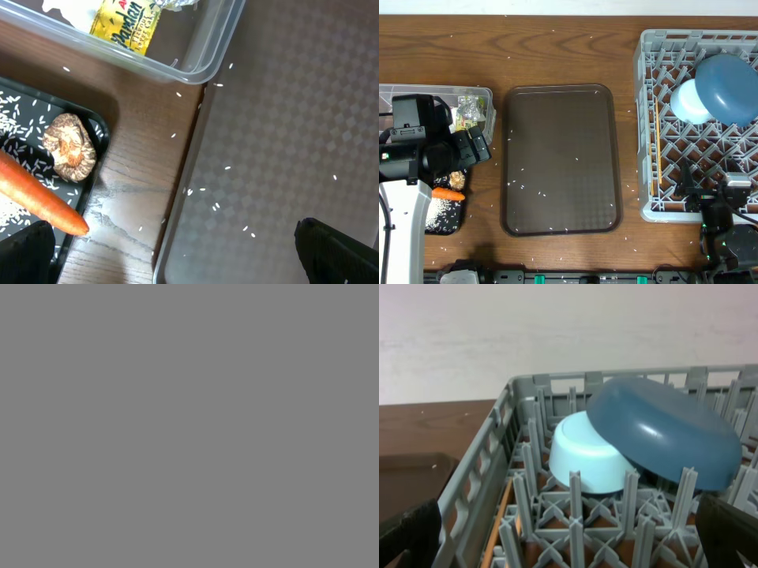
the yellow-green wrapper @ 128,25 distance along gripper axis: 193 millimeters.
gripper tip distance to the orange carrot @ 15,183: 172 millimeters.
sideways offset of the shallow black tray @ 98,126 from fingertips: Left 76 millimeters.
depth reading for the shallow black tray @ 98,126: 257 millimeters.
pre-approach end effector alignment for the yellow-green wrapper @ 128,25: Left 44 millimeters; up 65 millimeters.
